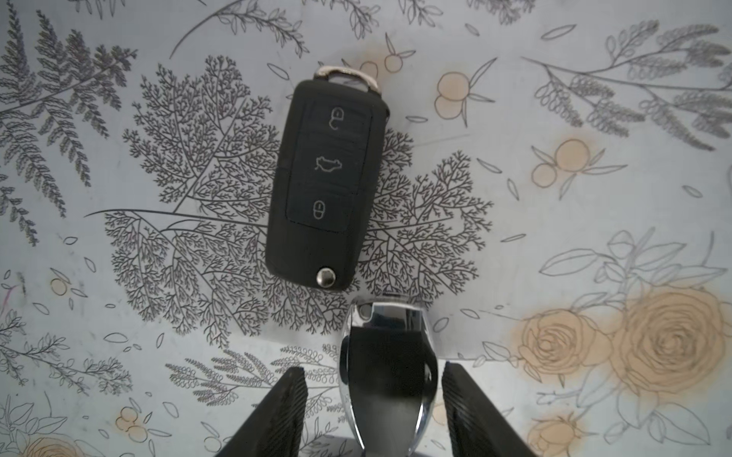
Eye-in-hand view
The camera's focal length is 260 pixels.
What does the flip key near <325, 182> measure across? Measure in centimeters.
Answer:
Something like 3.2 cm.
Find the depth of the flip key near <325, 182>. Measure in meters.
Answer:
0.081 m from the camera.
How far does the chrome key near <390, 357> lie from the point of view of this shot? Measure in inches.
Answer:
Maybe 3.3 in.
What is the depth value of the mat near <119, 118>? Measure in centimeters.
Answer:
Somewhere near 10.0 cm.
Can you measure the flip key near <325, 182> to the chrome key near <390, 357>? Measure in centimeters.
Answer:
Around 5.7 cm.
